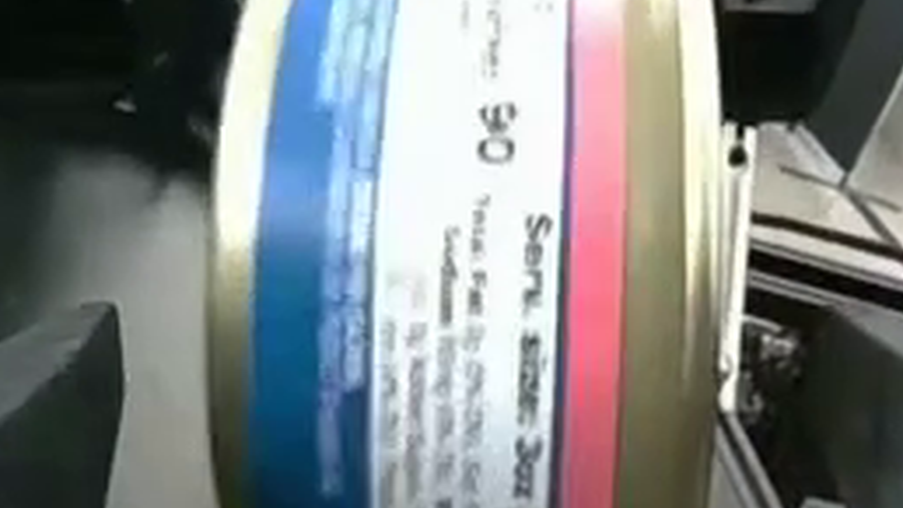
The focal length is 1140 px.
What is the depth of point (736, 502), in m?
0.47
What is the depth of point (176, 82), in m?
0.22
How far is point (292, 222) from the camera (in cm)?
10.4
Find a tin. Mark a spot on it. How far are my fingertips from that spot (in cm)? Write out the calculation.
Where the fingertips would meet: at (475, 349), depth ≈ 11.0 cm
Tin: at (467, 275), depth ≈ 10.0 cm
Ahead = object depth - fingertip depth = 10.0 - 11.0 = -1.0 cm
Right of the fingertips ≈ -0.2 cm
Down from the fingertips ≈ -0.8 cm
Total distance = sqrt(ahead^2 + right^2 + down^2) = sqrt((-1.0)^2 + (-0.2)^2 + (-0.8)^2) = 1.3 cm
